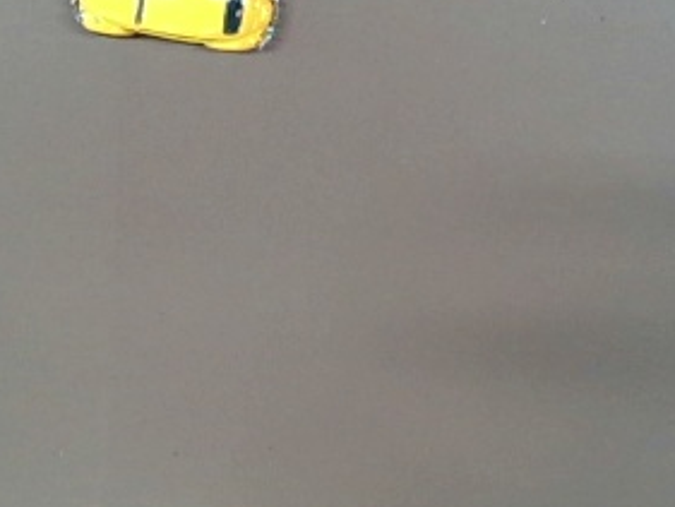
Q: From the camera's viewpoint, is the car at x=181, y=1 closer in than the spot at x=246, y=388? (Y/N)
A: Y
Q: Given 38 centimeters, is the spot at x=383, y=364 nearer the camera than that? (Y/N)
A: N
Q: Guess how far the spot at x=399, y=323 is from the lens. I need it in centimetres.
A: Roughly 57.9 centimeters
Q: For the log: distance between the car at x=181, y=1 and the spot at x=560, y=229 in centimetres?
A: Roughly 25.9 centimeters
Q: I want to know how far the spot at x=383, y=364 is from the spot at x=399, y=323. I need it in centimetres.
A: Roughly 2.9 centimeters
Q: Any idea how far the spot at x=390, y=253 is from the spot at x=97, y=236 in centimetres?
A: Roughly 17.7 centimeters
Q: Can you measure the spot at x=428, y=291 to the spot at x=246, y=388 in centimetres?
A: Roughly 13.0 centimeters
